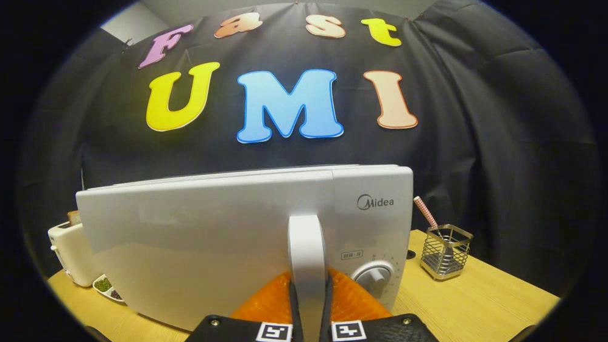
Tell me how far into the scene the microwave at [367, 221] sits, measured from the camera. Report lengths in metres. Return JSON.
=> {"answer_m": 0.14}
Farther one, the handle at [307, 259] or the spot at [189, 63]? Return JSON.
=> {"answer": "spot at [189, 63]"}
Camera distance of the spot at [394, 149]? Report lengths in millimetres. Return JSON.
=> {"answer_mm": 647}
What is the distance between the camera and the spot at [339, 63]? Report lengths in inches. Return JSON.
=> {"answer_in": 26}
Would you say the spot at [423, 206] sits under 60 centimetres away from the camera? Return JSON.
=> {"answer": true}
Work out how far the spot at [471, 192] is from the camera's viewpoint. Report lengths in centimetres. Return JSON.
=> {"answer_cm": 56}
